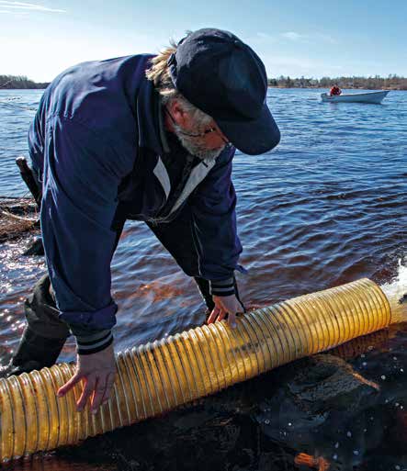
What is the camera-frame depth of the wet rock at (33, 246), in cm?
301.8
